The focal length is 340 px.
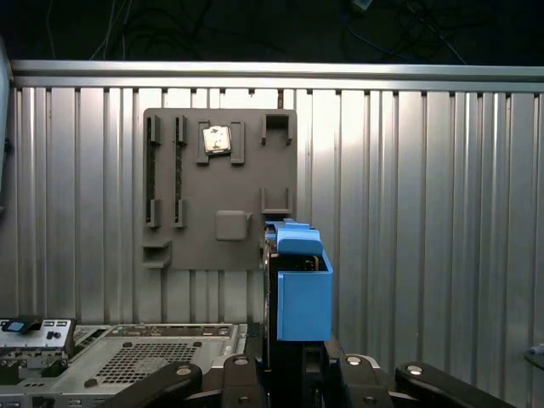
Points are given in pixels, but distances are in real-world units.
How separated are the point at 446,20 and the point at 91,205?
56.34 inches

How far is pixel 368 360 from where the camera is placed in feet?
0.36

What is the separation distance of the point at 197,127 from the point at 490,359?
52.0 cm

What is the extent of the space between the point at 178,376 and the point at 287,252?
5.3cm

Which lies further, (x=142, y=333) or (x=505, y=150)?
(x=505, y=150)

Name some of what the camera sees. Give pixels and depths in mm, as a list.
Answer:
- grey holder plate [196,230]: 456 mm
- ribbed table [425,213]: 468 mm

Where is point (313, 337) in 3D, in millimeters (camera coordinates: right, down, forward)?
(14, 45, 116)

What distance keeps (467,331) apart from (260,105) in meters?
0.43

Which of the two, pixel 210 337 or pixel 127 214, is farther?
pixel 127 214

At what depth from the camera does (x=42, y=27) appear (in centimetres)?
129.5

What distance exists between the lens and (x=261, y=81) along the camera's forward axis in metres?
0.46

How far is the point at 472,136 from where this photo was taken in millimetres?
466

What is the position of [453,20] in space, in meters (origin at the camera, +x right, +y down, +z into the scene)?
(0.701, -0.725, 1.283)

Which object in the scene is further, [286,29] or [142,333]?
[286,29]

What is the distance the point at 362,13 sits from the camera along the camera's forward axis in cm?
128.6

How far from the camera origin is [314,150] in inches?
18.29

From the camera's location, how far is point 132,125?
46.0cm

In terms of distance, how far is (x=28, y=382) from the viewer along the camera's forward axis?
31.0 cm
